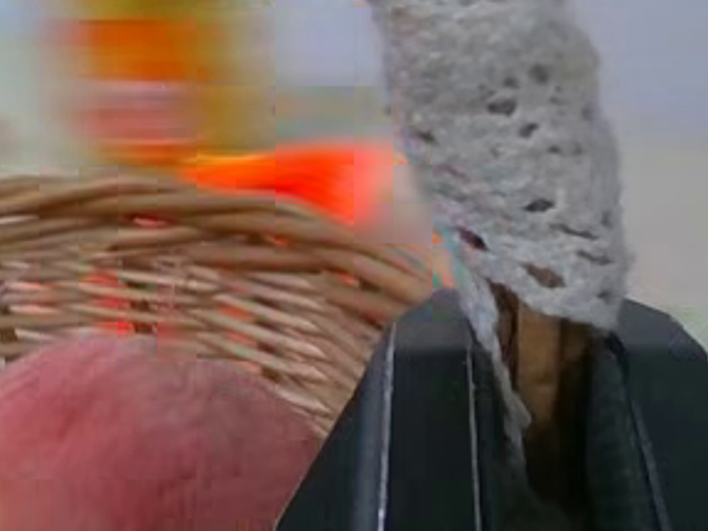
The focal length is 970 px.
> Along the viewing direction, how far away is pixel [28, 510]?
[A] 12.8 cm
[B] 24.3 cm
[A] 12.8 cm
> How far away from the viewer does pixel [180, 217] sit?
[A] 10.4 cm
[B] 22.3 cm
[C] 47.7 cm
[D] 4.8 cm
[B] 22.3 cm
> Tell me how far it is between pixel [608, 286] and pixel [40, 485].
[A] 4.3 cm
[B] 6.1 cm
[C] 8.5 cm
[C] 8.5 cm
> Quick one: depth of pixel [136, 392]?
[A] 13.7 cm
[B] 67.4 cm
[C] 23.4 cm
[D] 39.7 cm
[A] 13.7 cm
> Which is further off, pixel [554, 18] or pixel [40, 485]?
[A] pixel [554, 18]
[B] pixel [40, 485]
[B] pixel [40, 485]
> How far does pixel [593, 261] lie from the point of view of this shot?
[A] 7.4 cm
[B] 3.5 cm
[A] 7.4 cm
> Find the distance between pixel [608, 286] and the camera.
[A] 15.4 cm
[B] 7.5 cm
[B] 7.5 cm
